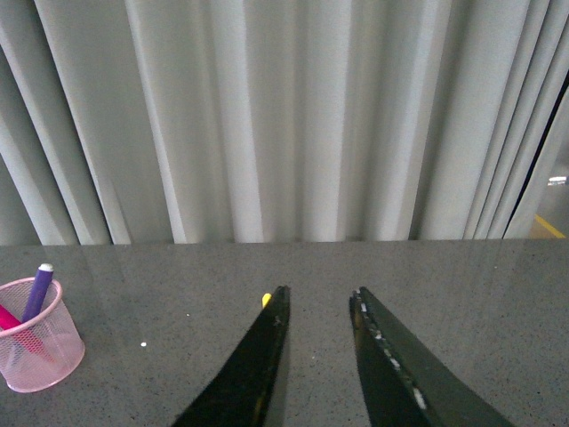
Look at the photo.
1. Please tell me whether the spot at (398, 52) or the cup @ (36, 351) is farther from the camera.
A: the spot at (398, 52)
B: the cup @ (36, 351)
A: the spot at (398, 52)
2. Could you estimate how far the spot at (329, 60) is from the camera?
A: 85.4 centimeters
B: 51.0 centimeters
B: 51.0 centimeters
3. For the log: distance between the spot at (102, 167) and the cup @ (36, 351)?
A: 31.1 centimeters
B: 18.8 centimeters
A: 31.1 centimeters
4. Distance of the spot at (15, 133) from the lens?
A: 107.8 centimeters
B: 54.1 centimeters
B: 54.1 centimeters
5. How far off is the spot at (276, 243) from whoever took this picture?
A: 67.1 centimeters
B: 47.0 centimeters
A: 67.1 centimeters
